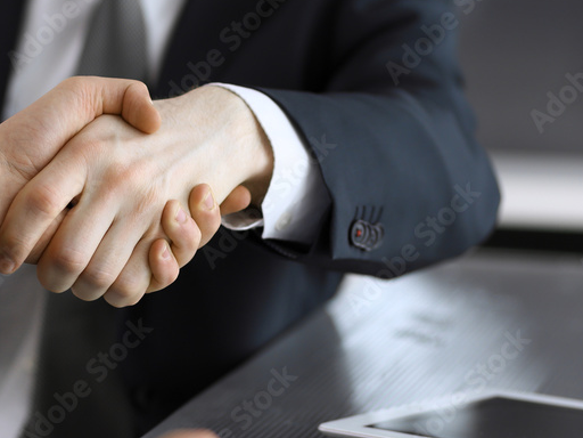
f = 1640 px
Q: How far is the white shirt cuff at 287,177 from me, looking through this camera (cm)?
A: ~119.8 centimeters
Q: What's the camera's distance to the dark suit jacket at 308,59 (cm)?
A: ~146.5 centimeters
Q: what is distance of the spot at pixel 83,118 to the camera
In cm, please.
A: ~117.1 centimeters
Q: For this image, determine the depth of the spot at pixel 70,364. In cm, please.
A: ~142.8 centimeters
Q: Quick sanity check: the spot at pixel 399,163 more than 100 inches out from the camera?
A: no
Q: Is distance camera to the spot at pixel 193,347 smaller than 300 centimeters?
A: yes
